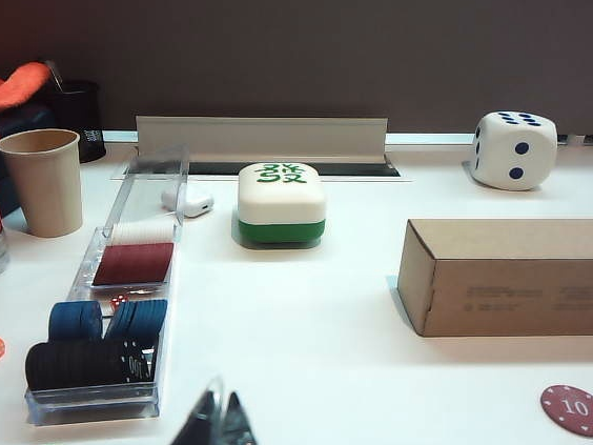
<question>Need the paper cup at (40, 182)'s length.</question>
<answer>Approx. 11.1 centimeters</answer>
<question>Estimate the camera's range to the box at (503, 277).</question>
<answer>Approx. 33.8 centimeters</answer>
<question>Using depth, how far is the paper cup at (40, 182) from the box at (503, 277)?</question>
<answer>Approx. 40.4 centimeters</answer>
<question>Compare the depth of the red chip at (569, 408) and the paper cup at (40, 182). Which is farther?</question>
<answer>The paper cup</answer>
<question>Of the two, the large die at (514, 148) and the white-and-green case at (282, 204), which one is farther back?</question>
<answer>The large die</answer>
